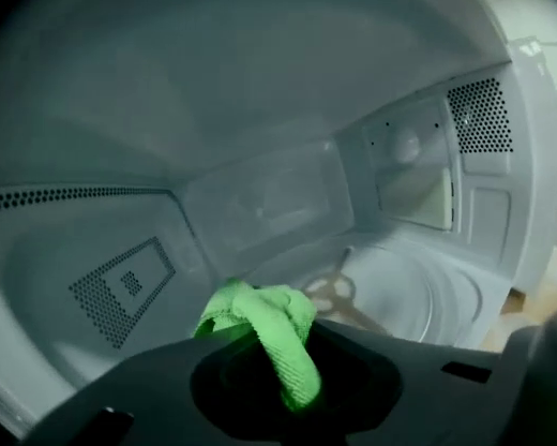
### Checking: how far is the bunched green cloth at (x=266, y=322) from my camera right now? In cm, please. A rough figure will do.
7 centimetres

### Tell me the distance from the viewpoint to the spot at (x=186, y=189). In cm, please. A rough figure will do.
23 centimetres

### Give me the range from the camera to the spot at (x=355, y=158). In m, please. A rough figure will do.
0.24 metres

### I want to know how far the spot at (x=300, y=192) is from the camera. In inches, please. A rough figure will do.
11 inches

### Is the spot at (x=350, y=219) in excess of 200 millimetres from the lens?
Yes

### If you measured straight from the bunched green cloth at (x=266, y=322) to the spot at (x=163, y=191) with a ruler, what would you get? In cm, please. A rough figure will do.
21 centimetres

